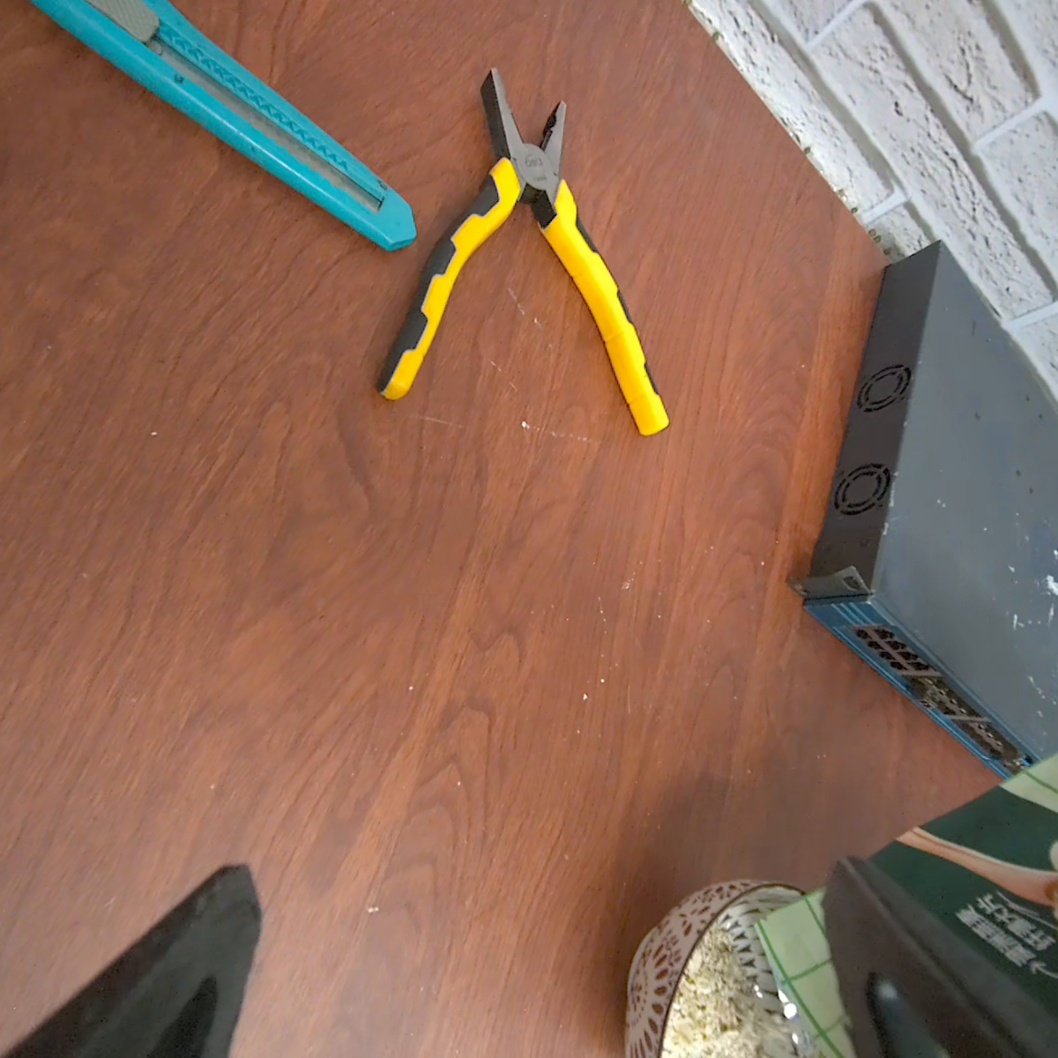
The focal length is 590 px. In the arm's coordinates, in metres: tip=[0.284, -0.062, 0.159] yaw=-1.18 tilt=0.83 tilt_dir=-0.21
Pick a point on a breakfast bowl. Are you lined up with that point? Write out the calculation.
Breakfast bowl: at (662, 954)
Going straight down, the gripper lands at: (334, 758)
Offset right in the picture ≈ 0.121 m
Offset up in the picture ≈ -0.074 m
Picture right, in the arm's axes = (cos(yaw), sin(yaw)) = (cos(-1.18), sin(-1.18)) = (0.381, -0.925)
Picture up, in the arm's axes = (-sin(yaw), cos(yaw)) = (0.925, 0.381)
Move = offset right * picture right + offset up * picture up = 0.121 * (0.381, -0.925) + (-0.074) * (0.925, 0.381) = (-0.022, -0.140) m
New position = tip + move = (0.284, -0.062) + (-0.022, -0.140) = (0.262, -0.202) m
Distance to move = sqrt((-0.022)^2 + (-0.140)^2) = 0.142 m
Lined up (within 0.02 m)? 0.142 >= 0.02, so no
